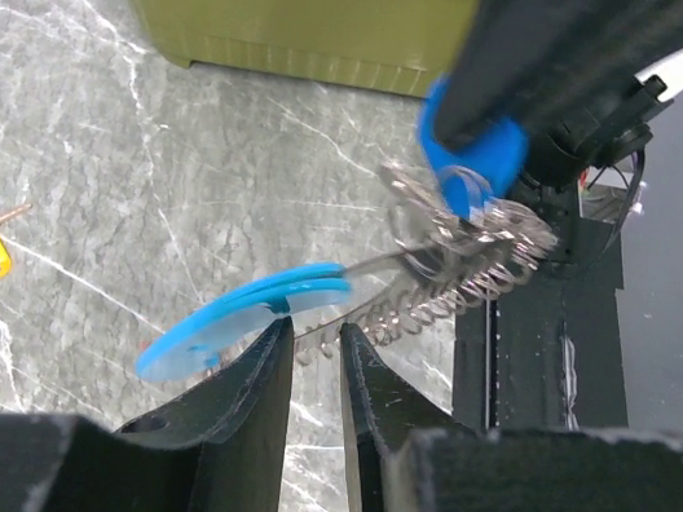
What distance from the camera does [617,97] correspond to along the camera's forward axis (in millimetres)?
364

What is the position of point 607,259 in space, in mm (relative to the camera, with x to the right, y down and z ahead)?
(249, 3, 475)

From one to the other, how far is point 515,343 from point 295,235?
211 millimetres

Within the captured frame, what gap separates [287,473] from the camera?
1.225 ft

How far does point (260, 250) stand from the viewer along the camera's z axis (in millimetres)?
433

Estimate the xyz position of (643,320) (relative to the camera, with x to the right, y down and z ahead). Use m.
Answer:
(0.276, 0.058, 0.459)

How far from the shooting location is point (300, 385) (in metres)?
0.40

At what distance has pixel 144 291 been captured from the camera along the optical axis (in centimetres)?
40.7

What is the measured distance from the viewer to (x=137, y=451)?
0.04m

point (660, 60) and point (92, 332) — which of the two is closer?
point (660, 60)

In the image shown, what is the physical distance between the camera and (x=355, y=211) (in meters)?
0.46

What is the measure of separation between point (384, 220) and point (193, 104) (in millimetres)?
209

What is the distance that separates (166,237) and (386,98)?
252mm

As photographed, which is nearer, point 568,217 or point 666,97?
point 666,97

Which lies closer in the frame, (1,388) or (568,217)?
(1,388)

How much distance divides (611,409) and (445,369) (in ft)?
0.48

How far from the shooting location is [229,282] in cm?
42.0

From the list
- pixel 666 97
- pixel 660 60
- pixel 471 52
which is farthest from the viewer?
pixel 666 97

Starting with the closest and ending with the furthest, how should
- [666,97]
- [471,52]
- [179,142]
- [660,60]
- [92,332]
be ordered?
[660,60] < [471,52] < [666,97] < [92,332] < [179,142]

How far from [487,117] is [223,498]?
0.275 ft

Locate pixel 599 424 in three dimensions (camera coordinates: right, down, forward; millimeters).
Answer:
(216, 141, 418)

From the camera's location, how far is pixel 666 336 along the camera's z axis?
0.46 meters

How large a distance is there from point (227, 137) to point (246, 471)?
42.3 cm
